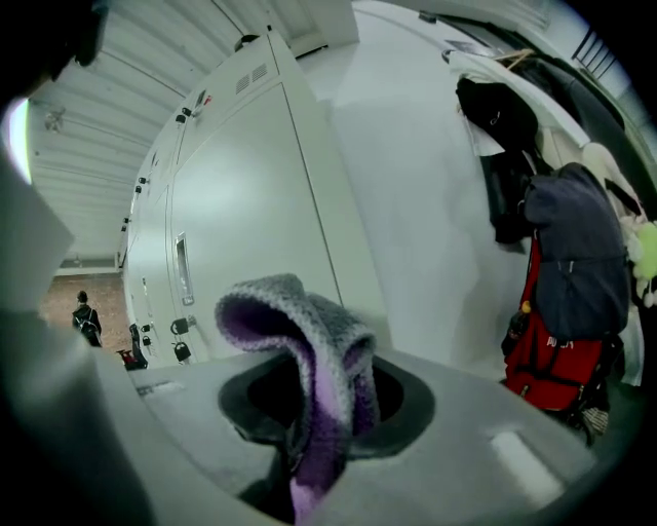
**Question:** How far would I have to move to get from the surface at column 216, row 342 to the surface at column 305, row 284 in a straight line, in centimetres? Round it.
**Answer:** ~16 cm.

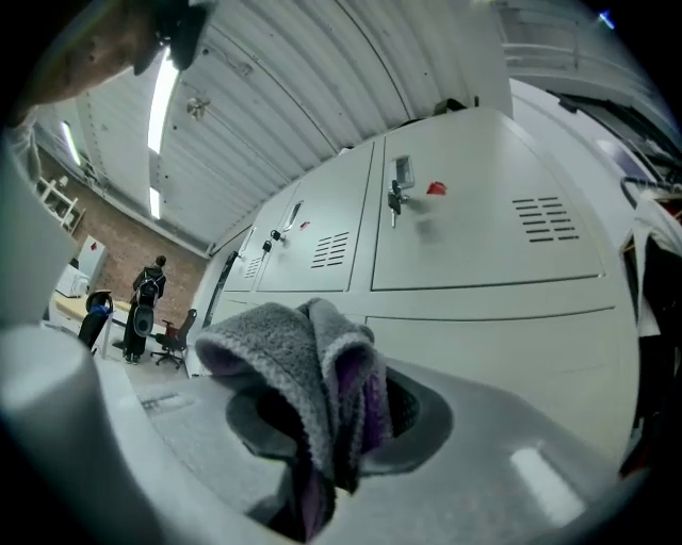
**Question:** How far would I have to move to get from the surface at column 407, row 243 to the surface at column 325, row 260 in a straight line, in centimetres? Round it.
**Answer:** ~13 cm.

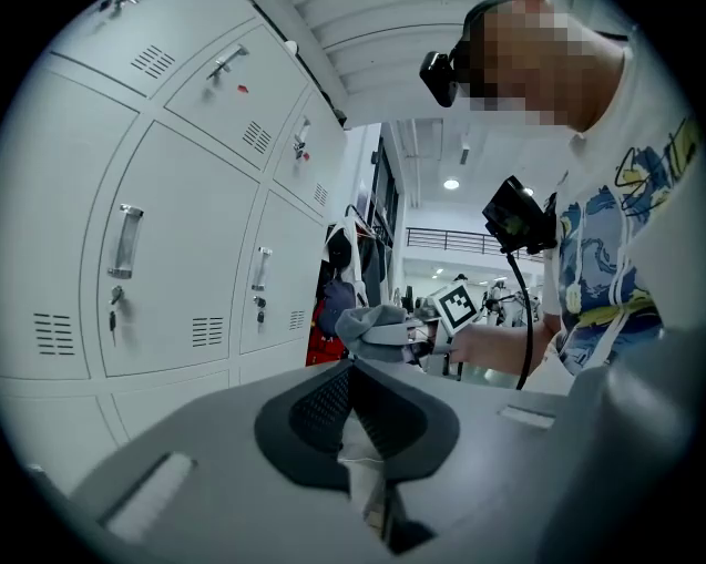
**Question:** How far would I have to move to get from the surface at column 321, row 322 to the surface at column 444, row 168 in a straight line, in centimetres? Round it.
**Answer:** ~563 cm.

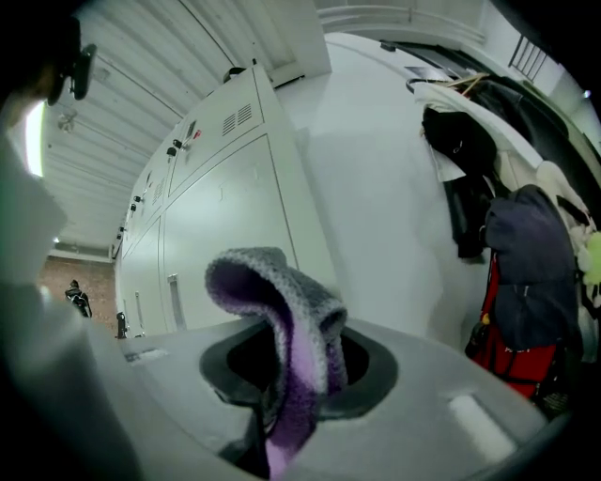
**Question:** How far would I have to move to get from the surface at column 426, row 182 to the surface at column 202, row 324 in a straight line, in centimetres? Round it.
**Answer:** ~84 cm.

